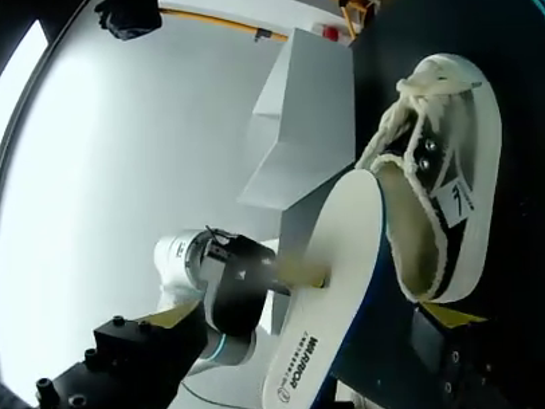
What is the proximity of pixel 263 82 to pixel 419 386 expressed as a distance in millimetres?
1825

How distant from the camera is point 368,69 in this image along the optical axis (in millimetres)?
472

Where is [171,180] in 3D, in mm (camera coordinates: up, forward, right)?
(138, 1553, -586)

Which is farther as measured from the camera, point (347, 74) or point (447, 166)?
point (347, 74)

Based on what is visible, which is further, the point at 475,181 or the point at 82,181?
the point at 82,181

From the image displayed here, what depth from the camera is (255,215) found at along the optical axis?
1674 millimetres

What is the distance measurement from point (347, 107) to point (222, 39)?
1611mm

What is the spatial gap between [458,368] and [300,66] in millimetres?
525

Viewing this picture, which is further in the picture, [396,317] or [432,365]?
[396,317]

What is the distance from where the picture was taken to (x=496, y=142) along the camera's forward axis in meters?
0.189

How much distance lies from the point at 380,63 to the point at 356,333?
1.476 feet

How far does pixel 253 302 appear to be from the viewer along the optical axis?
0.312m

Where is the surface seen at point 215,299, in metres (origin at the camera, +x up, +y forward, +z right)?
(-0.103, 0.294, -0.064)

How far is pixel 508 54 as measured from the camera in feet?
0.583

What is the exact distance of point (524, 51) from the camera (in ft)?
0.515

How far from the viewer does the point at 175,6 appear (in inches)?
65.06

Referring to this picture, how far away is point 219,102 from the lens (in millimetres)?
1658
